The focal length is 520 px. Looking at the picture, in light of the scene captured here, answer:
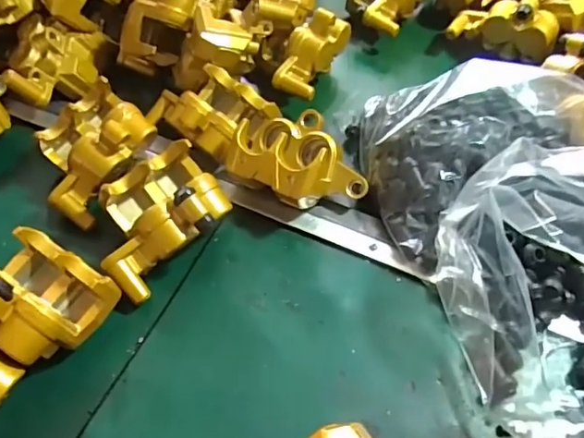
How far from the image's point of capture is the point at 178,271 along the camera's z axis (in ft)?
1.195

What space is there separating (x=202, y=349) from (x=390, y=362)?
11.9cm

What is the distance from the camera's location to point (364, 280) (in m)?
0.363

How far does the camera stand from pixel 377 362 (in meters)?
0.327

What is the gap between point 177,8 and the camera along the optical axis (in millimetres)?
437

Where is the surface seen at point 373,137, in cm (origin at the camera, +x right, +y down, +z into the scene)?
(6.3, -6.3, 40.4)

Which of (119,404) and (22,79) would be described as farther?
(22,79)

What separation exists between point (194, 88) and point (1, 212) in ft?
0.614

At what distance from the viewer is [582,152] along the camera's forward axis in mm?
350

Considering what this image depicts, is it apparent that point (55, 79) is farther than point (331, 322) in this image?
Yes

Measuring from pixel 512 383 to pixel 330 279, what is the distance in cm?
12.8

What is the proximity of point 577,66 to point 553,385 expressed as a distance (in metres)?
0.284

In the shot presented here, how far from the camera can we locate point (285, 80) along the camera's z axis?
45.2 cm

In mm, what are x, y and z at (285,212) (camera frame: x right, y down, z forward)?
(-5, -4, 390)

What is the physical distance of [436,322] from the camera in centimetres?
34.5

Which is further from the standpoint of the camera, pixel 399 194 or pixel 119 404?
pixel 399 194

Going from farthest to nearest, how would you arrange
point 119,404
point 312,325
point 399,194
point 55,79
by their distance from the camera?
point 55,79, point 399,194, point 312,325, point 119,404

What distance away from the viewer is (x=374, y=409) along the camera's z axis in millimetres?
311

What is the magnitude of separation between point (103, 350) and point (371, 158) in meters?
0.232

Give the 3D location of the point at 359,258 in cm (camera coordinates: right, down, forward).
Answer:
(4.9, 2.8, 37.5)

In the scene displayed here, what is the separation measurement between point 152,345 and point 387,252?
17.4 cm

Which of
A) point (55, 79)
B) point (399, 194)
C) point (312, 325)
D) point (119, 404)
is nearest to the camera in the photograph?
point (119, 404)

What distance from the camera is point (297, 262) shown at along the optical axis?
371mm
